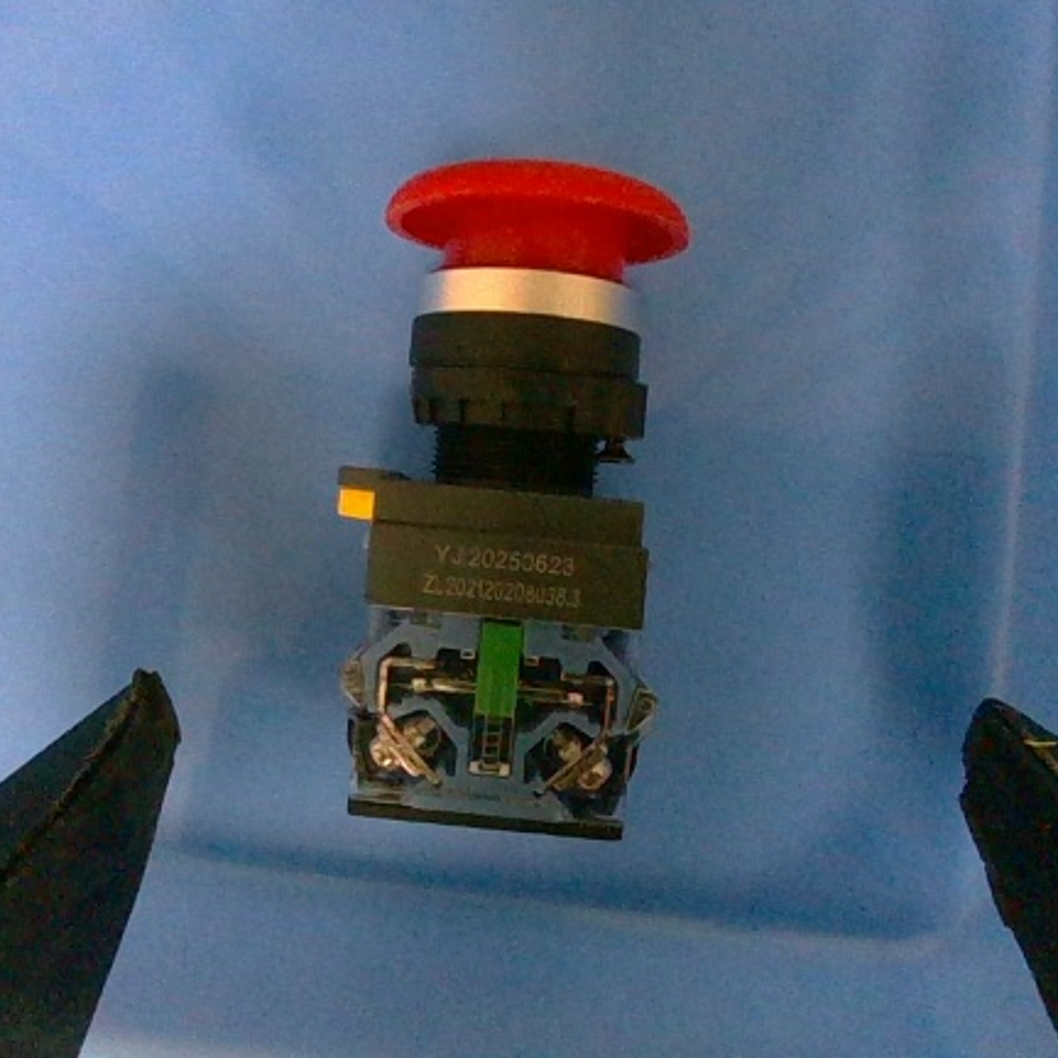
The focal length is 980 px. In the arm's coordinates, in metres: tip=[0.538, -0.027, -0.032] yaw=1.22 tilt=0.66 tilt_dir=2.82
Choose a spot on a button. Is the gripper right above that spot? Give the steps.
Button: at (500, 544)
Spot straight below the gripper: (544, 685)
Gap right in the image ≈ -0.005 m
Gap up in the image ≈ 0.015 m
Image right, in the arm's axes = (cos(yaw), sin(yaw)) = (cos(1.22), sin(1.22)) = (0.344, 0.939)
Image up, in the arm's axes = (-sin(yaw), cos(yaw)) = (-0.939, 0.344)
Move = gap right × image right + gap up × image up = -0.005 × (0.344, 0.939) + 0.015 × (-0.939, 0.344) = (-0.016, 0.000) m
New position = tip + move = (0.538, -0.027) + (-0.016, 0.000) = (0.522, -0.027) m
Distance to move = √((-0.016)² + 0.000²) = 0.016 m
Lined up (within 0.02 m)? 0.016 < 0.02, so yes
